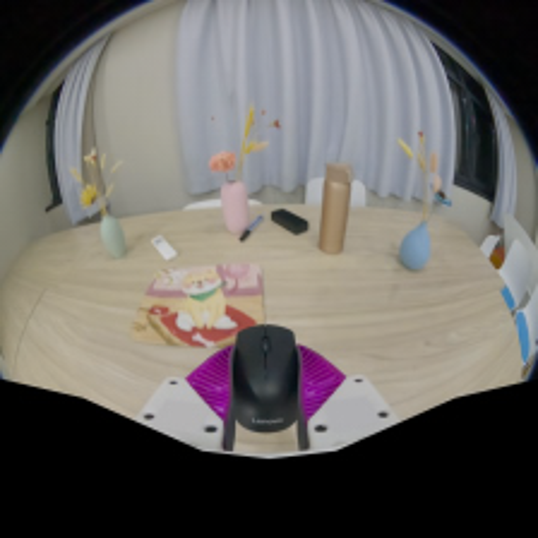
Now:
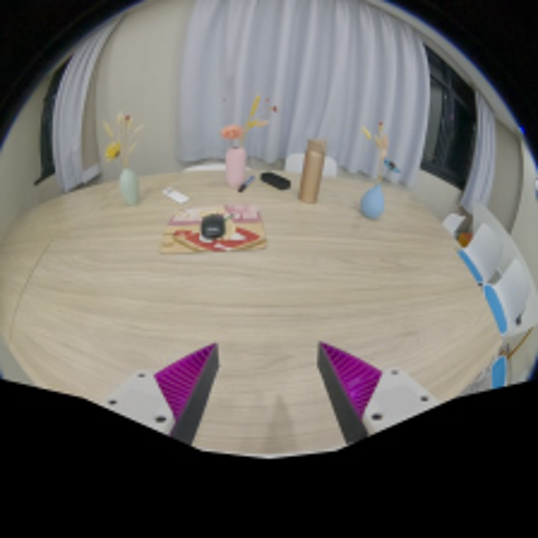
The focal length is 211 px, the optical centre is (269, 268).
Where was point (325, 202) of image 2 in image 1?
[353, 251]
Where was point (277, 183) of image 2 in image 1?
[291, 225]
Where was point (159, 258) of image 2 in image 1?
[130, 346]
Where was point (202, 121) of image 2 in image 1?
[207, 146]
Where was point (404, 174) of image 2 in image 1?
[438, 192]
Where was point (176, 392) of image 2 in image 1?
on the gripper
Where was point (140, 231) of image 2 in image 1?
[117, 300]
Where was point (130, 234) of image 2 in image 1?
[108, 302]
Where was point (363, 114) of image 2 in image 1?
[390, 124]
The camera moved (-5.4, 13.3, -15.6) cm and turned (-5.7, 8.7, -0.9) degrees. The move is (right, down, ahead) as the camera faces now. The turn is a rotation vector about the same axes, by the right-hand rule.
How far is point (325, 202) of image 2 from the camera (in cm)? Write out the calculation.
Same point in image 1: (353, 251)
Lens distortion: too large to triangulate
Depth by eye ≈ 69.1 cm
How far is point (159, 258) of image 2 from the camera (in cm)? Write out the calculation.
Same point in image 1: (130, 346)
Lens distortion: too large to triangulate
Depth by eye ≈ 42.4 cm
